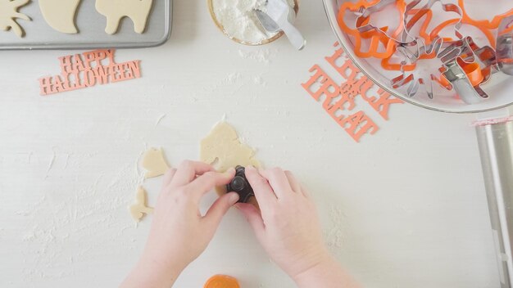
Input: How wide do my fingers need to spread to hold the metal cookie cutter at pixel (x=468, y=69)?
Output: 72 mm.
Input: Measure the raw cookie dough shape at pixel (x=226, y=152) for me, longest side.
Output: 123 mm.
